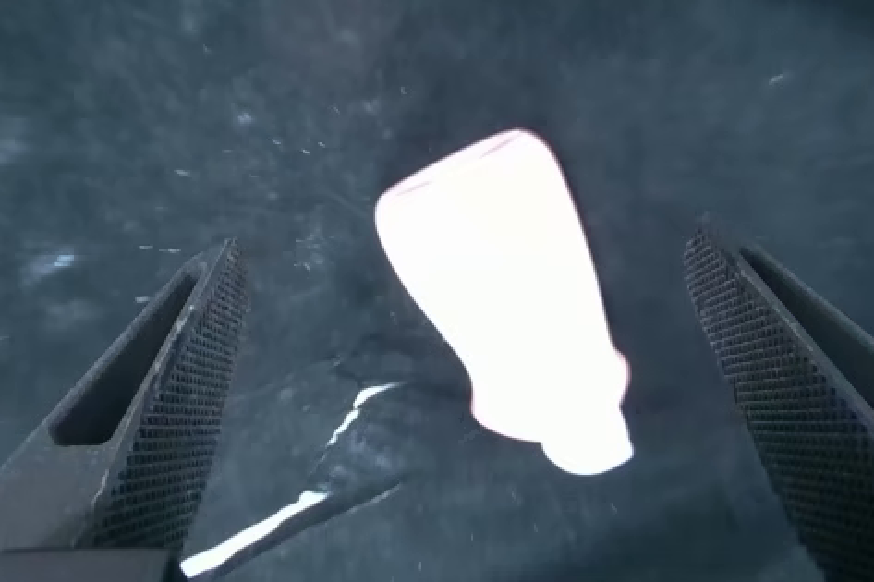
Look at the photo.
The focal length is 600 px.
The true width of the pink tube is 4.8 cm.
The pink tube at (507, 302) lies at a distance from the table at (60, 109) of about 13.5 cm.
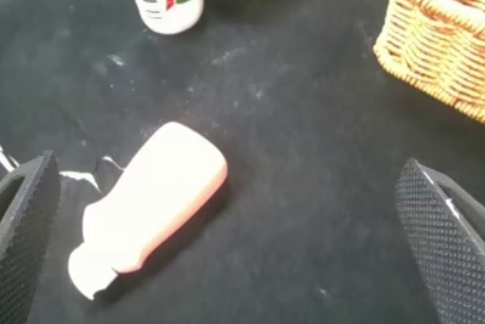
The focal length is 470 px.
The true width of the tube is 4.6 cm.
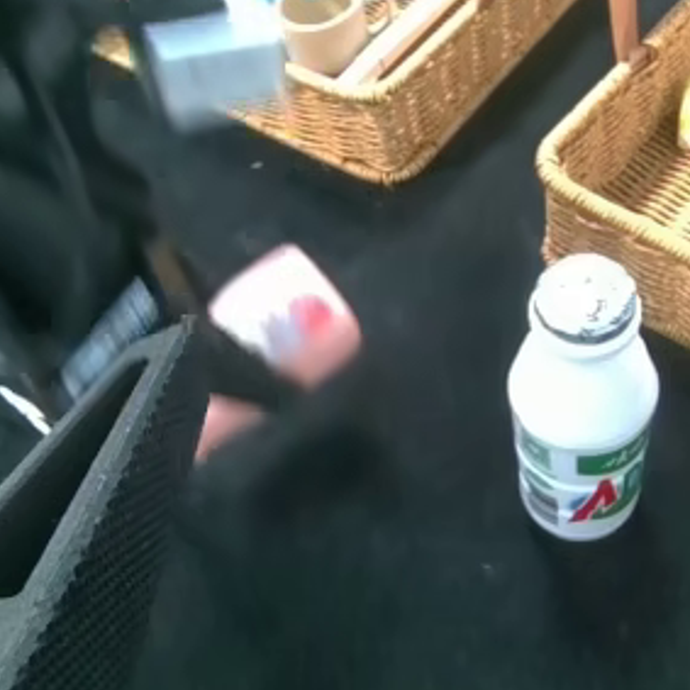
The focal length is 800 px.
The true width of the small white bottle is 5.0 cm.
